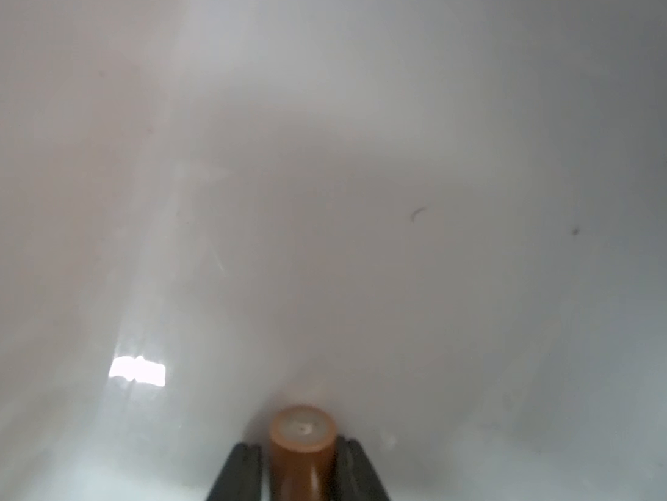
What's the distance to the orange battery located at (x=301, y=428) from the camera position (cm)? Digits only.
8.8
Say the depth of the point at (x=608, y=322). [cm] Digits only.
9.3
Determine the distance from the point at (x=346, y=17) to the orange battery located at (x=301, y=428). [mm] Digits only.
76
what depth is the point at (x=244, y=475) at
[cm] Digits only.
8.3
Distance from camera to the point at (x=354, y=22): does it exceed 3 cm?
yep
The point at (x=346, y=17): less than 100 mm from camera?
yep
